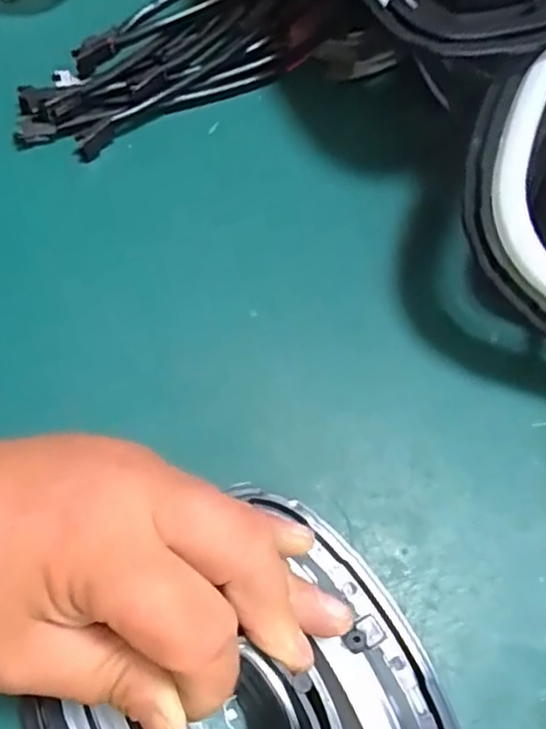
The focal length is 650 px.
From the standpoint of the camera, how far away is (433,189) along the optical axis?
1.105ft

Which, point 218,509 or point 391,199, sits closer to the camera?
point 218,509

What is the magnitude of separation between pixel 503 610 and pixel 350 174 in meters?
0.206

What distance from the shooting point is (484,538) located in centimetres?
26.2

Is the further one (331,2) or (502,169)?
(331,2)

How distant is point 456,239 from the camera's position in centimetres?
32.0

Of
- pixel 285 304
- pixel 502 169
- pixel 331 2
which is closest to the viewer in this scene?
pixel 502 169

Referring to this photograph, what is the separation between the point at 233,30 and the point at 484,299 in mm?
179

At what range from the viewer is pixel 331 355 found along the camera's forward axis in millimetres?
303

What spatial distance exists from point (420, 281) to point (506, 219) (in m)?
0.058

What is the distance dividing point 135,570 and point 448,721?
13.1cm

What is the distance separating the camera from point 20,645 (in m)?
0.160

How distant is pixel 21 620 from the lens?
0.519 feet

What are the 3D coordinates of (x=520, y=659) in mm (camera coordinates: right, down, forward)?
(90, 111, 241)

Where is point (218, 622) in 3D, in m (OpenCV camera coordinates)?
(-0.014, 0.067, 0.159)

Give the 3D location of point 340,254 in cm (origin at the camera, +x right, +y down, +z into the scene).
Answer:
(2.8, -4.6, 31.9)

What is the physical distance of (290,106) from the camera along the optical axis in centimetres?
34.7

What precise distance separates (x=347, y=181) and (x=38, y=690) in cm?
26.0

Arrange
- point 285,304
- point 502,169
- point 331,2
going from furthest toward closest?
point 331,2 > point 285,304 > point 502,169

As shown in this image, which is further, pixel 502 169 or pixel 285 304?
pixel 285 304

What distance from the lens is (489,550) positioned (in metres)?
0.259

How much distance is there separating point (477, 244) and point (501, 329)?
0.172 feet

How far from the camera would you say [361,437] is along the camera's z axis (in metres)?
0.282
